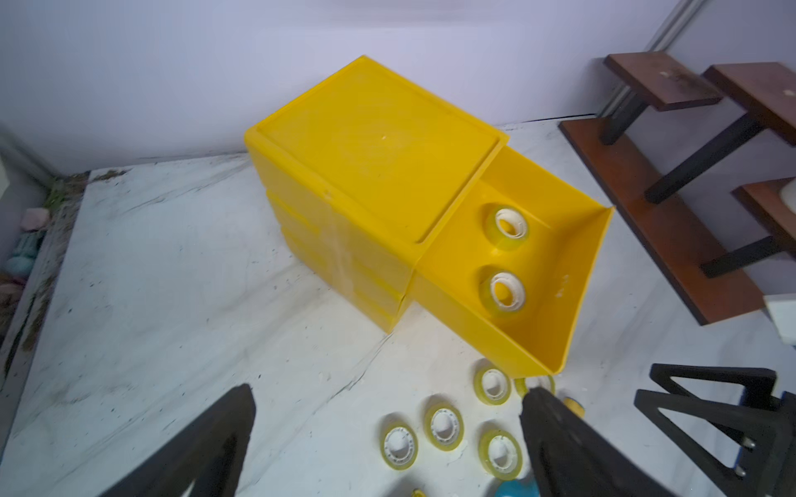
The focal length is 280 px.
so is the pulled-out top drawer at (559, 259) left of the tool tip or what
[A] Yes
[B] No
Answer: [B] No
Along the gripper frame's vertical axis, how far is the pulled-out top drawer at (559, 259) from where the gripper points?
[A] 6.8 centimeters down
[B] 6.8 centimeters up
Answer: [A] 6.8 centimeters down
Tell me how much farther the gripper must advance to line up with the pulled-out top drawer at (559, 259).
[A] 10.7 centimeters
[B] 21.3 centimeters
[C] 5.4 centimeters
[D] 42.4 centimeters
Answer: [B] 21.3 centimeters
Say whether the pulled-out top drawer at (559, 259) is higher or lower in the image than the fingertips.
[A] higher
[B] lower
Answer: [A] higher
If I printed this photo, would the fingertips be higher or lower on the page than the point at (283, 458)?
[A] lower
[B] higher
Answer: [B] higher
